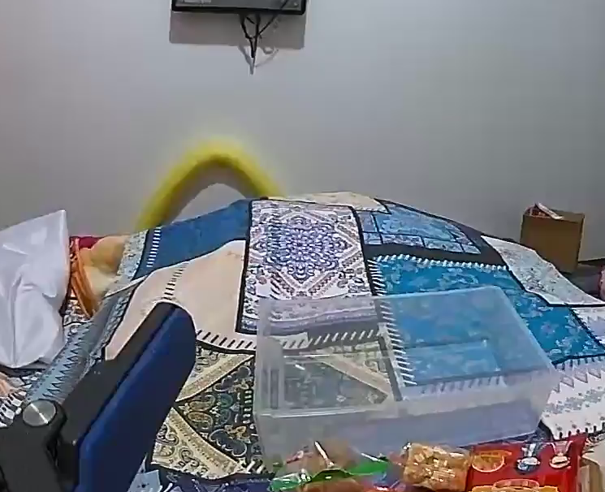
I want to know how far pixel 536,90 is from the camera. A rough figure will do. 1.51m
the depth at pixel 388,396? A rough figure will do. 0.47m
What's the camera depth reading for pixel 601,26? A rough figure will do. 1.42m
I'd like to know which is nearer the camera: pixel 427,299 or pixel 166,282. Pixel 427,299
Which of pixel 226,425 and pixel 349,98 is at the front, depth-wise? Pixel 226,425
